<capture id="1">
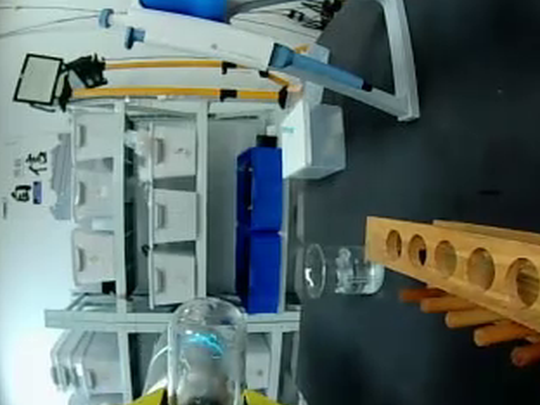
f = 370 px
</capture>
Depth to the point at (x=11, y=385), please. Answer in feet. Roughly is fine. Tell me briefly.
7 feet.
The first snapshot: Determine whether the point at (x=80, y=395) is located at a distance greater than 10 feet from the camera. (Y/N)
N
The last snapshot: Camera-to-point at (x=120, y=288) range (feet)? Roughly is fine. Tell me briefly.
It's about 6 feet away.
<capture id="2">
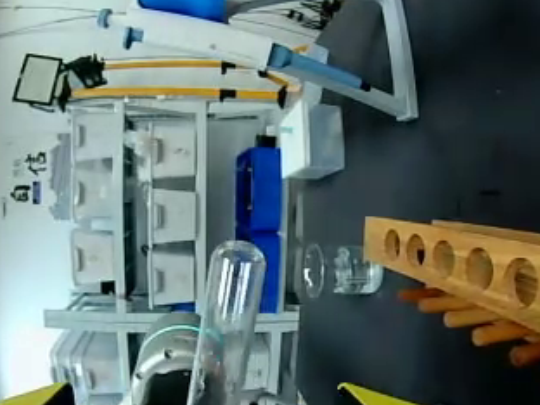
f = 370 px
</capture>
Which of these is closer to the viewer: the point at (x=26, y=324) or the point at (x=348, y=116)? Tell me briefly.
Looks like the point at (x=348, y=116).
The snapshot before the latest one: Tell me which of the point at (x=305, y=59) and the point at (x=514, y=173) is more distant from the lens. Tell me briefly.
The point at (x=305, y=59) is farther.
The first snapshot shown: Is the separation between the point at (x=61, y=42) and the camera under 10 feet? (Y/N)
Y
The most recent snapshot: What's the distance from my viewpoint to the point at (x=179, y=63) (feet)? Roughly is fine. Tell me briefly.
About 6 feet.
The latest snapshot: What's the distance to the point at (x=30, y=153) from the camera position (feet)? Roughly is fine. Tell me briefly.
Its depth is about 7 feet.
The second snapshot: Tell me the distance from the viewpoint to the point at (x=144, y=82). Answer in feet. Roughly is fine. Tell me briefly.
Roughly 7 feet from the viewpoint.
